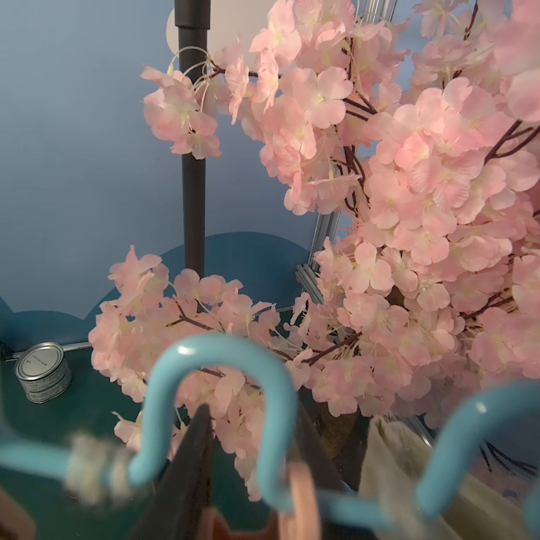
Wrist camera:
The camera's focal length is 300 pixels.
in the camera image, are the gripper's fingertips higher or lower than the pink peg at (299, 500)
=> In the camera image, the gripper's fingertips appear higher than the pink peg at (299, 500).
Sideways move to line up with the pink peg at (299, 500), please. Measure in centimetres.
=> Estimate: 1.1 centimetres to the right.
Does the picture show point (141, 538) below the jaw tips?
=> Yes.
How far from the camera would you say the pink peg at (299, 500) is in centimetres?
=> About 6.3 centimetres from the camera.
